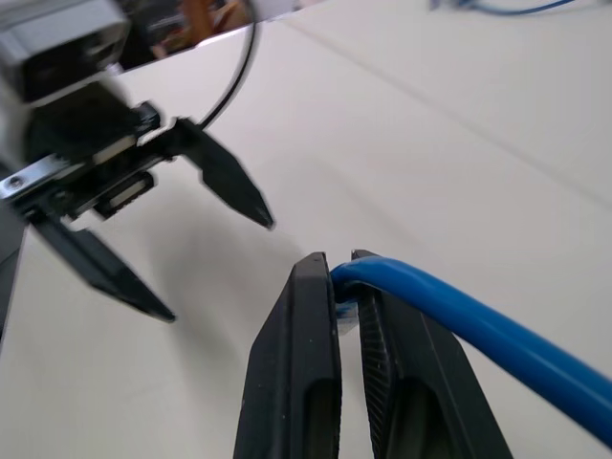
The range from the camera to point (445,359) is 62 millimeters.
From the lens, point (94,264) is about 148 millimeters away.
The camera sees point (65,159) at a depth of 165 millimeters.
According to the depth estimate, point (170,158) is 213 millimeters from the camera.
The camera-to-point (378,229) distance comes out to 253 millimeters.
